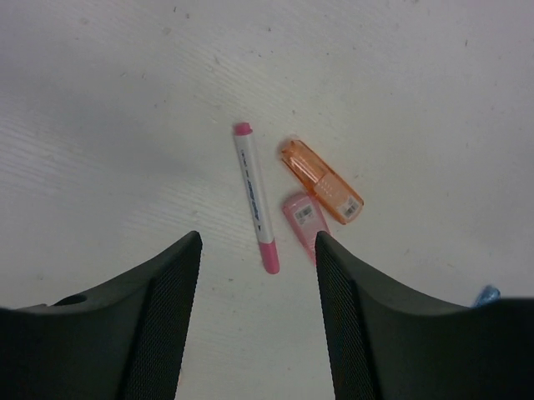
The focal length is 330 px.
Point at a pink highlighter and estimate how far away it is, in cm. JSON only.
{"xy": [301, 208], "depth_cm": 25.1}
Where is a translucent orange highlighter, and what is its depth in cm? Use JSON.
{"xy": [338, 197], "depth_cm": 25.7}
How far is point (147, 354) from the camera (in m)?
0.086
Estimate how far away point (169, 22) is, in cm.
19.9
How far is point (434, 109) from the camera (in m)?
0.272
